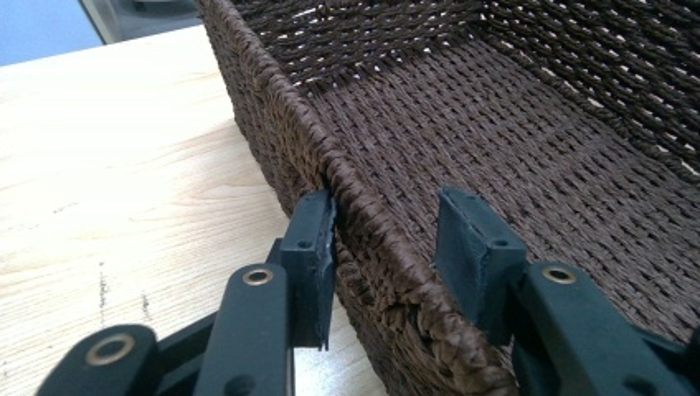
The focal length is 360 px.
<question>Camera distance of the spot at pixel (x=187, y=320)?</question>
<answer>18.7 cm</answer>
<question>checking depth order, the spot at pixel (x=177, y=278) or the spot at pixel (x=170, y=104) nearer the camera?</question>
<answer>The spot at pixel (x=177, y=278)</answer>
<question>What's the range from the camera to the spot at pixel (x=40, y=131)?</question>
<answer>27.9 cm</answer>
